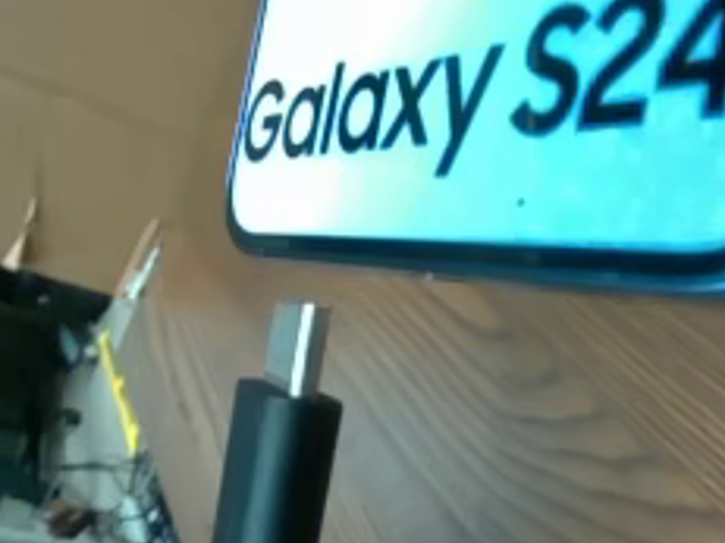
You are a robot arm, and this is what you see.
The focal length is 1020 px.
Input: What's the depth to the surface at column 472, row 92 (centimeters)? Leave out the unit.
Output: 7.8
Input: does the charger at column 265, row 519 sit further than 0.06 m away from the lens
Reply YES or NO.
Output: YES
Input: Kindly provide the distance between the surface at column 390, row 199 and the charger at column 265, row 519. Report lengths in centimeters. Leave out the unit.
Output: 2.8
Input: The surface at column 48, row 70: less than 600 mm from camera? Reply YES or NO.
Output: NO
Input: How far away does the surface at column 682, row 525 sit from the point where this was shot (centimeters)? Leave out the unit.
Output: 33.4
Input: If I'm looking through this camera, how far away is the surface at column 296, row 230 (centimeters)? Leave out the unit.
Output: 9.6
